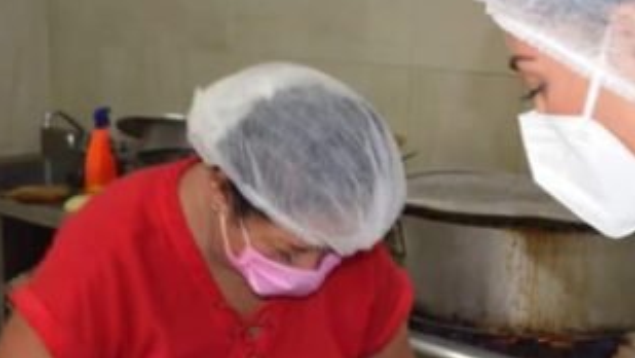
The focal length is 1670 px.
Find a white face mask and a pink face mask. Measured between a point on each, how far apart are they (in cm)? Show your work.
White face mask: pixel (603, 169), depth ≈ 131.7 cm
Pink face mask: pixel (276, 270), depth ≈ 169.1 cm
Gap across the image ≈ 26.6 cm
Depth gap = 169.1 − 131.7 = 37.4 cm
Straight-line distance = √(gap across the image² + depth gap²) = √(26.6² + 37.4²) = 45.9 cm
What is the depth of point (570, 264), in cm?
222.2
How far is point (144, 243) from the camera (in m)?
1.706
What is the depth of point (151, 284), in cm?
170.2
